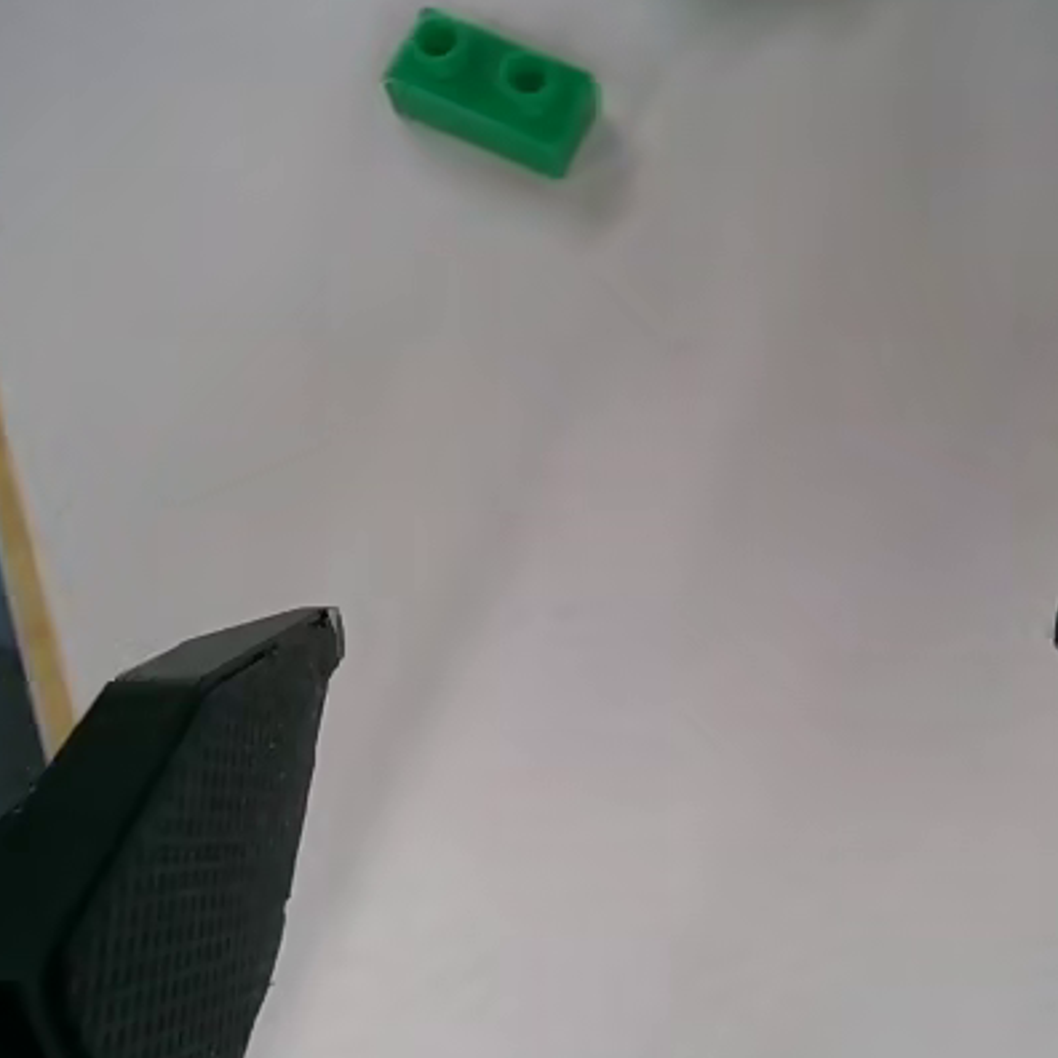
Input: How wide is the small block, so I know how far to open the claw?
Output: Close to 0.018 meters.
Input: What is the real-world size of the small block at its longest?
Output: Around 0.034 meters, longest side.
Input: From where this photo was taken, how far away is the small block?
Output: About 0.176 meters from the camera.
